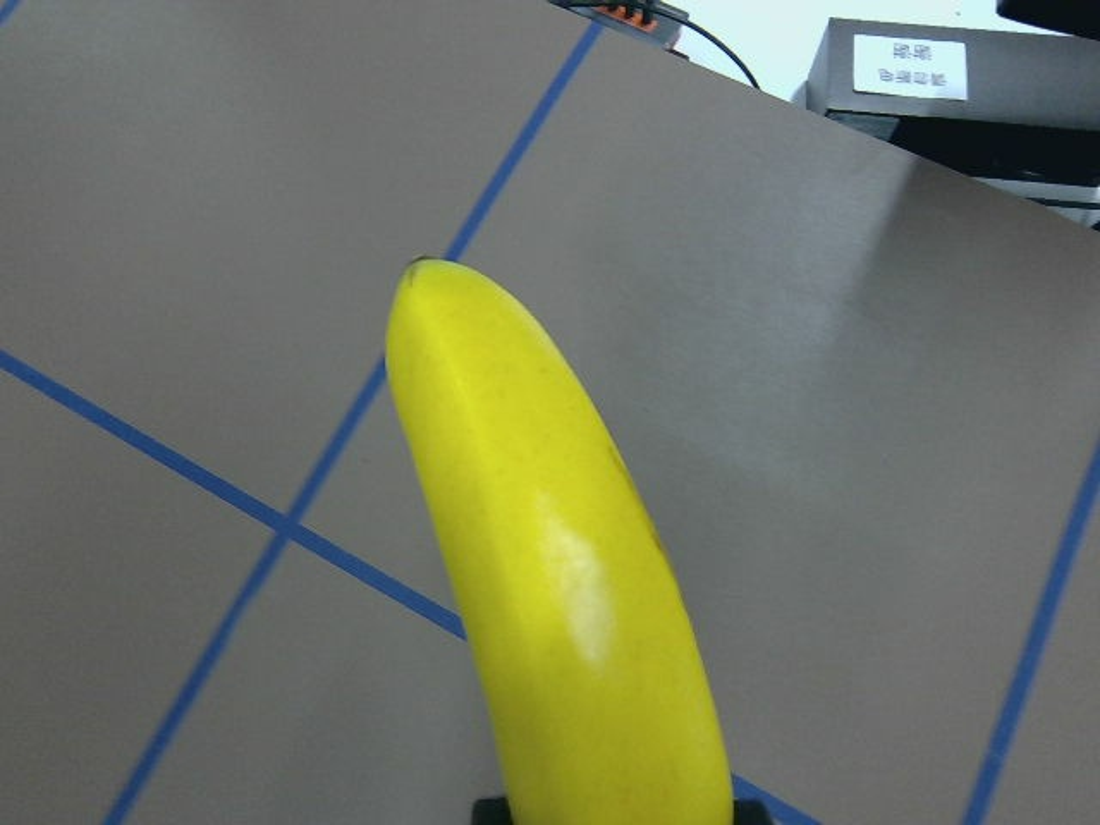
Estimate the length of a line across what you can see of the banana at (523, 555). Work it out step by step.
Real span ≈ 4.2 cm
Endpoints: (448, 578), (648, 520)
Apparent span = sqrt((648 - 448)^2 + (578 - 520)^2) = 208 px
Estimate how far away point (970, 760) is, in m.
0.418
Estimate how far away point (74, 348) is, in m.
0.513
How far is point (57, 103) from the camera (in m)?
0.565
